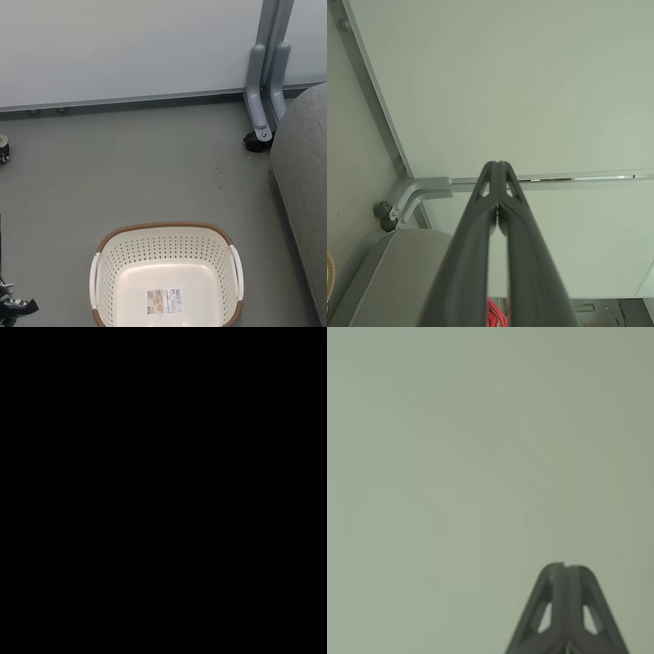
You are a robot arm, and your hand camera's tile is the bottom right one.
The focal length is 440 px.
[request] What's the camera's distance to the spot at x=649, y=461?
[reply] Around 29.8 inches.
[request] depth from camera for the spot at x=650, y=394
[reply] Around 27.9 inches.
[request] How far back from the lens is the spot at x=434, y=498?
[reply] Around 32.0 inches.
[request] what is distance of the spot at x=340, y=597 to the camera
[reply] Around 36.0 inches.
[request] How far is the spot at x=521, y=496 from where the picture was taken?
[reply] Around 31.6 inches.
